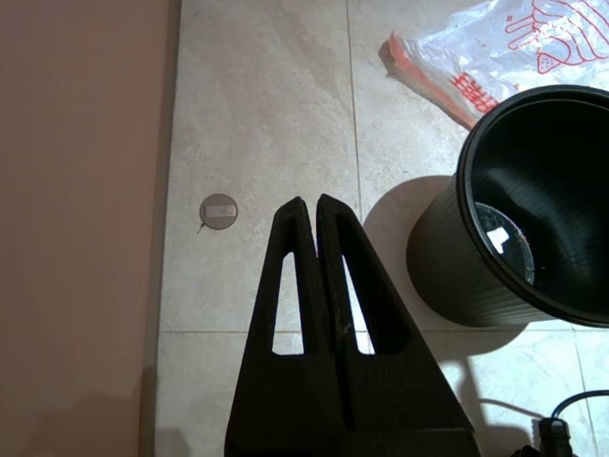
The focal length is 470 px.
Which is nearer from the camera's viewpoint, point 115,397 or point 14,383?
point 14,383

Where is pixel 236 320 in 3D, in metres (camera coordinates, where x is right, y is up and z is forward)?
(-0.102, -0.135, 0.690)

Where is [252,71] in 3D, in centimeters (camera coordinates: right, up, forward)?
(-9.1, 27.0, 81.7)

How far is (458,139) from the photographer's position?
823mm

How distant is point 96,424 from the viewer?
43.0cm

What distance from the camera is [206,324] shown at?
682mm

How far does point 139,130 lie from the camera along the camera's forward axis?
583mm

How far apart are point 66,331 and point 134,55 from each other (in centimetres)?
35.6

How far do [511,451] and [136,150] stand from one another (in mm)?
644

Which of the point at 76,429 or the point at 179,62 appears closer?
the point at 76,429

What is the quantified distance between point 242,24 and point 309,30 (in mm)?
120

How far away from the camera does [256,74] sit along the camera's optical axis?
2.678 ft

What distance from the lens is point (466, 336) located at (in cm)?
71.6

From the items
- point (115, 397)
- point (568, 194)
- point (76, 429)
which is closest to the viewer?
point (76, 429)

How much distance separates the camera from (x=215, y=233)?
0.724m

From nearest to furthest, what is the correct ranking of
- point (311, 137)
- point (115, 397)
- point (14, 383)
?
point (14, 383)
point (115, 397)
point (311, 137)

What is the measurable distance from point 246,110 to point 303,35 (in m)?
0.182

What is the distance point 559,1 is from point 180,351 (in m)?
0.762

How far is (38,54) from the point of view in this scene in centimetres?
33.3

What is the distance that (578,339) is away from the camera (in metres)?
0.731

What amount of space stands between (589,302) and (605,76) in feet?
1.232

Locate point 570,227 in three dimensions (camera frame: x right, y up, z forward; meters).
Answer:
(0.359, 0.000, 0.671)
